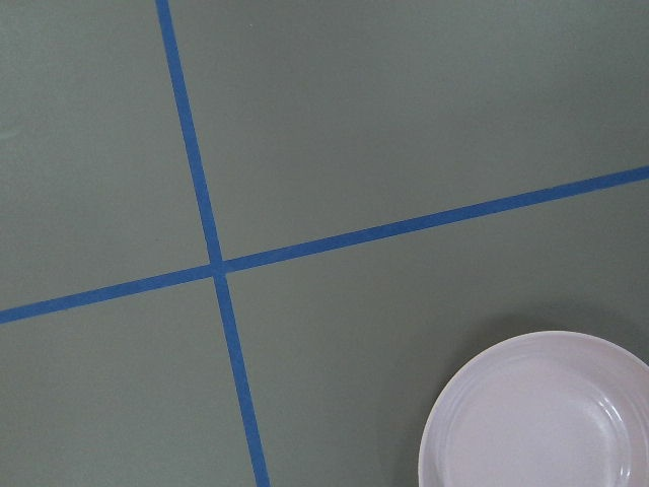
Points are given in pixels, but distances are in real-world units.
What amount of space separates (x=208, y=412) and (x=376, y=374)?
0.14 meters

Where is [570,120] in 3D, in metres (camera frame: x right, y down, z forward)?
(0.198, -0.101, 0.378)

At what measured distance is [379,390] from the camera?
370mm

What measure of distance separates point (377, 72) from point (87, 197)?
0.26 m

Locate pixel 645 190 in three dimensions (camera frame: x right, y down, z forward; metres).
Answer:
(0.256, -0.044, 0.373)

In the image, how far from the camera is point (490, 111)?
37.9 centimetres

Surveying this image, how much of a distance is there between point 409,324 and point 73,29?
36.7cm

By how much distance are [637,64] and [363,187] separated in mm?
243

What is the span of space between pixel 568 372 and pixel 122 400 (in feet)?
1.14

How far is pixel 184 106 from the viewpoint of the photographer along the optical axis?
1.261 feet

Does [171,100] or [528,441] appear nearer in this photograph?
[528,441]

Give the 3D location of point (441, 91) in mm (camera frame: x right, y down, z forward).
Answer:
(95, -124, 381)

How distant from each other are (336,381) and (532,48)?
31.2cm

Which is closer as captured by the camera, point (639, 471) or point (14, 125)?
point (639, 471)

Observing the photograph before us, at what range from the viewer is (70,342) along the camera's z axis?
0.38 m

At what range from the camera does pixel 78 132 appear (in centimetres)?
38.5

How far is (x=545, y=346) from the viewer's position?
353mm

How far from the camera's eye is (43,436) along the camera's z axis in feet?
1.23

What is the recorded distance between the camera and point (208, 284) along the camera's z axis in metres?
0.38

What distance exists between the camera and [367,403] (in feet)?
1.21
